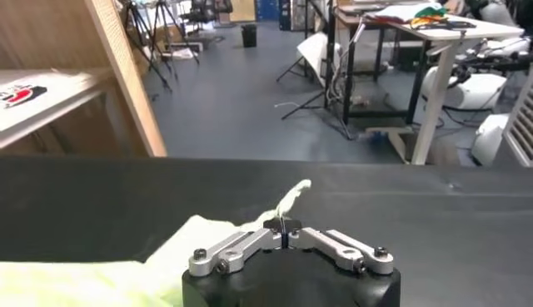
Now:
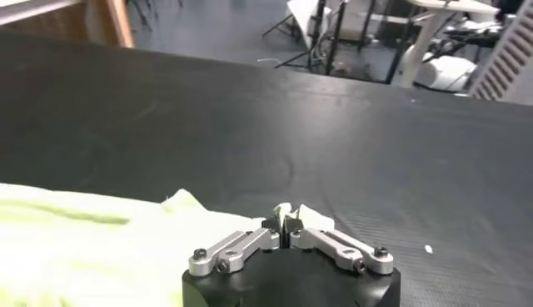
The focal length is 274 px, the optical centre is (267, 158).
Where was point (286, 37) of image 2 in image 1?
[299, 78]
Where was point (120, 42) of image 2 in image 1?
[136, 126]
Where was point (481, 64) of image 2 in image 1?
[513, 76]
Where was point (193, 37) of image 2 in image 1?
[211, 93]
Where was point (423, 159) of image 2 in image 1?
[485, 298]
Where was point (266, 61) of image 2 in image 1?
[284, 105]
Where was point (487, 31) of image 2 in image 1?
[515, 54]
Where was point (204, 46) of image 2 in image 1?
[222, 100]
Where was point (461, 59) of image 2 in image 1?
[491, 75]
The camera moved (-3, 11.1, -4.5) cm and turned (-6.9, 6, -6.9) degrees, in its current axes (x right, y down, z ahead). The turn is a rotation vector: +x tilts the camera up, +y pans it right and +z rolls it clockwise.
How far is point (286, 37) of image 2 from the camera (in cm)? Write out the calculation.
Same point in image 1: (299, 78)
Lens distortion: small
Corrected for the turn = (299, 78) rotated by (6.9, -6, 6.9) degrees = (283, 45)
Parallax in y = 45 - 37 = 8 px, too small to triangulate
Depth by eye ≈ 316.5 cm
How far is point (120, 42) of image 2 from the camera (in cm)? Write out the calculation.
Same point in image 1: (136, 126)
Lens distortion: small
Corrected for the turn = (136, 126) rotated by (6.9, -6, 6.9) degrees = (102, 70)
Parallax in y = 70 - 42 = 28 px
Pixels from centre = 70 - 158 = -88 px
Depth = (focal length × move down - pixels from centre × move ahead) / parallax = (274 × 11.1 - (-88) × (-4.5)) / 28 = (3041.4 - 396) / 28 = 2645.4 / 28 = 94.5 cm
